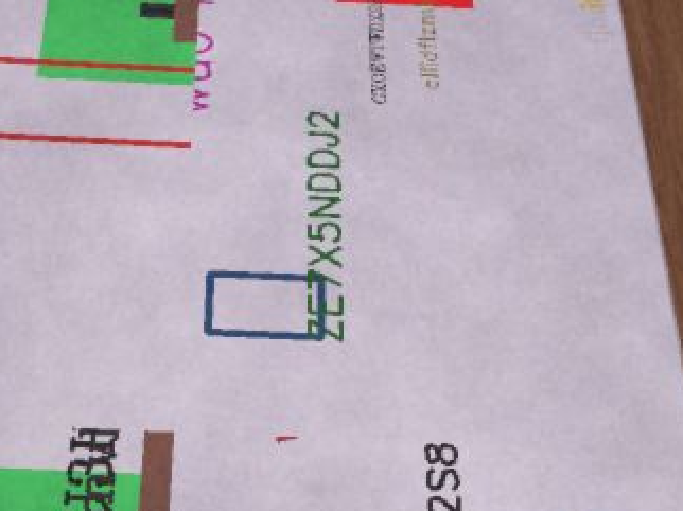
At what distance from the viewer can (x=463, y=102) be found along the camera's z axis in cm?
48.6

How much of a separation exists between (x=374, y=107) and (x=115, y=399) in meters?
0.155

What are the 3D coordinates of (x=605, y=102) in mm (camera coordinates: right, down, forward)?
(101, -59, 494)

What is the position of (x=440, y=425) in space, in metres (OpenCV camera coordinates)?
(0.032, 0.055, 0.412)

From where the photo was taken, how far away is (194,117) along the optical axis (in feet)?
1.533

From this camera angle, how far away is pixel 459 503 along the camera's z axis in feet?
1.305

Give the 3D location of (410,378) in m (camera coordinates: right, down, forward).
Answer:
(0.023, 0.041, 0.420)

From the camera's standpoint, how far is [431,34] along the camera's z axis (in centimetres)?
50.3

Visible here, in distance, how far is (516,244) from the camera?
45.3cm

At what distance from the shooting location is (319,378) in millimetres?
415

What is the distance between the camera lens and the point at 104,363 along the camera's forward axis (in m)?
0.409

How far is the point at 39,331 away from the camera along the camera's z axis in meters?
0.412

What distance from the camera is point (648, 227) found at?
46.4 cm
